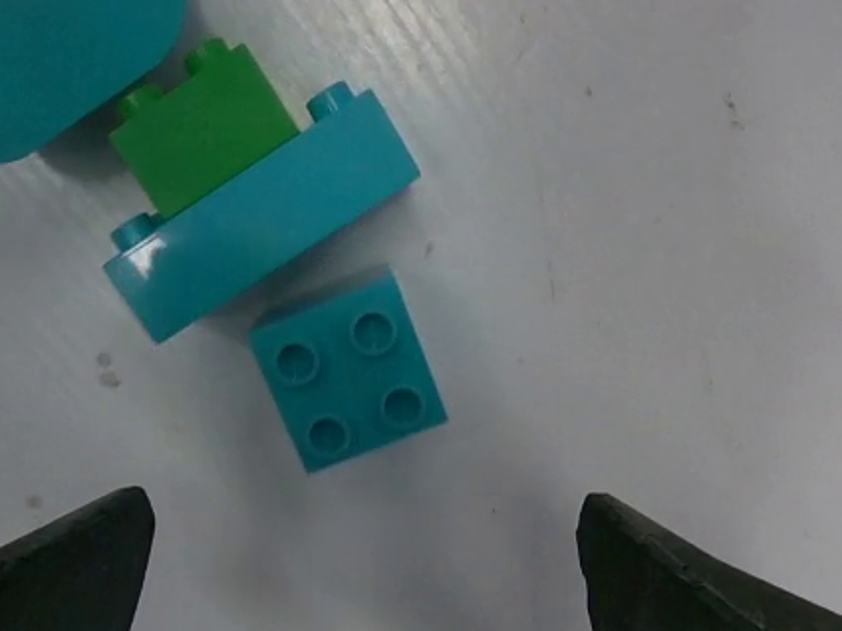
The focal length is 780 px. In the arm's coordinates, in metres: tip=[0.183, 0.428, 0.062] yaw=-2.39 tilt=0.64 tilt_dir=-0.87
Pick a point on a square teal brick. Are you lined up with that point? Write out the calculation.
Square teal brick: at (348, 393)
Where the gripper would land if lowered straight down: (363, 439)
Offset right in the picture ≈ -0.002 m
Offset up in the picture ≈ 0.020 m
Picture right, in the arm's axes = (cos(yaw), sin(yaw)) = (cos(-2.39), sin(-2.39)) = (-0.731, -0.683)
Picture up, in the arm's axes = (-sin(yaw), cos(yaw)) = (0.683, -0.731)
Move = offset right · picture right + offset up · picture up = -0.002 · (-0.731, -0.683) + 0.020 · (0.683, -0.731) = (0.015, -0.013) m
New position = tip + move = (0.183, 0.428) + (0.015, -0.013) = (0.198, 0.415) m
Length of the move = √(0.015² + (-0.013)²) = 0.01985 m
Lined up (within 0.02 m)? 0.01985 < 0.02, so yes
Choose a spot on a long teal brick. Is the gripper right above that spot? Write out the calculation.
Long teal brick: at (265, 219)
Where the gripper would land if lowered straight down: (363, 439)
Offset right in the picture ≈ -0.018 m
Offset up in the picture ≈ 0.054 m
Picture right, in the arm's axes = (cos(yaw), sin(yaw)) = (cos(-2.39), sin(-2.39)) = (-0.731, -0.683)
Picture up, in the arm's axes = (-sin(yaw), cos(yaw)) = (0.683, -0.731)
Move = offset right · picture right + offset up · picture up = -0.018 · (-0.731, -0.683) + 0.054 · (0.683, -0.731) = (0.050, -0.027) m
New position = tip + move = (0.183, 0.428) + (0.050, -0.027) = (0.233, 0.401) m
Length of the move = √(0.050² + (-0.027)²) = 0.057 m
Lined up (within 0.02 m)? 0.057 ≥ 0.02, so no
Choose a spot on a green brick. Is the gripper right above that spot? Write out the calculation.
Green brick: at (205, 124)
Where the gripper would land if lowered straight down: (363, 439)
Offset right in the picture ≈ -0.029 m
Offset up in the picture ≈ 0.072 m
Picture right, in the arm's axes = (cos(yaw), sin(yaw)) = (cos(-2.39), sin(-2.39)) = (-0.731, -0.683)
Picture up, in the arm's axes = (-sin(yaw), cos(yaw)) = (0.683, -0.731)
Move = offset right · picture right + offset up · picture up = -0.029 · (-0.731, -0.683) + 0.072 · (0.683, -0.731) = (0.070, -0.033) m
New position = tip + move = (0.183, 0.428) + (0.070, -0.033) = (0.253, 0.395) m
Length of the move = √(0.070² + (-0.033)²) = 0.077 m
Lined up (within 0.02 m)? 0.077 ≥ 0.02, so no
